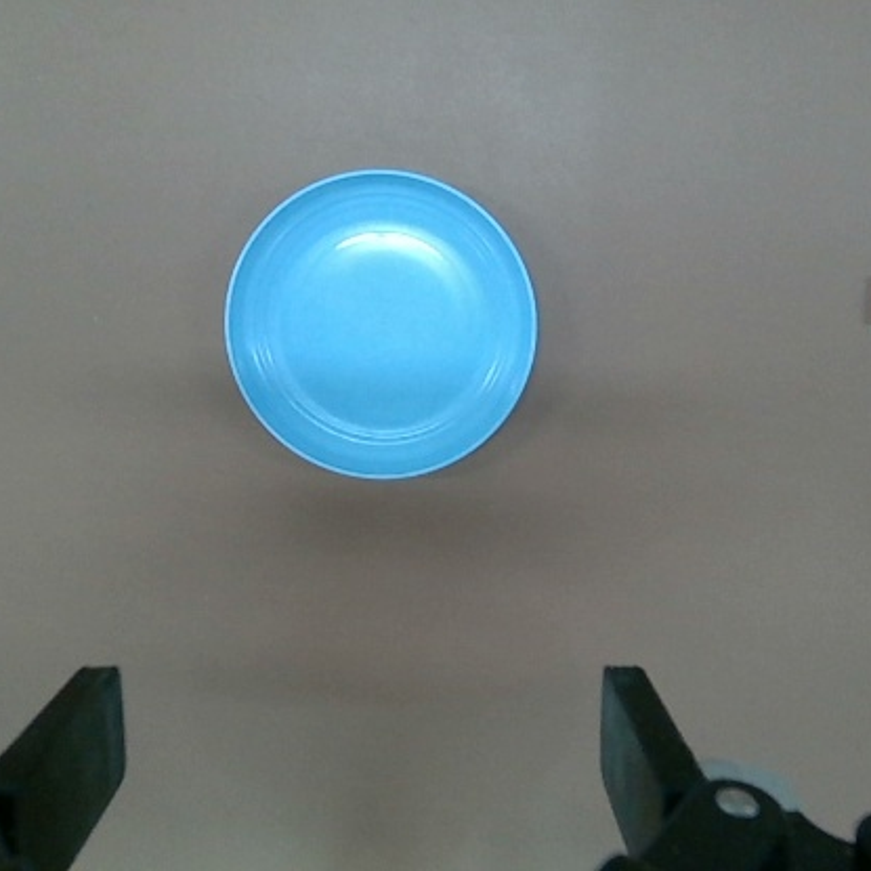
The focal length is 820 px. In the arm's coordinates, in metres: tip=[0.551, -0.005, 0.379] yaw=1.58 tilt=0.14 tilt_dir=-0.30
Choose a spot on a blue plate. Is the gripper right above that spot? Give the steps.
Blue plate: pixel (378, 294)
Spot straight below the gripper: (424, 346)
Offset right in the image ≈ -0.029 m
Offset up in the image ≈ 0.034 m
Image right, in the arm's axes = (cos(yaw), sin(yaw)) = (cos(1.58), sin(1.58)) = (-0.009, 1.000)
Image up, in the arm's axes = (-sin(yaw), cos(yaw)) = (-1.000, -0.009)
Move = offset right · image right + offset up · image up = -0.029 · (-0.009, 1.000) + 0.034 · (-1.000, -0.009) = (-0.034, -0.029) m
Goal = tip + move = (0.551, -0.005) + (-0.034, -0.029) = (0.517, -0.034) m
Length of the move = √((-0.034)² + (-0.029)²) = 0.045 m
Lined up (within 0.02 m)? 0.045 ≥ 0.02, so no
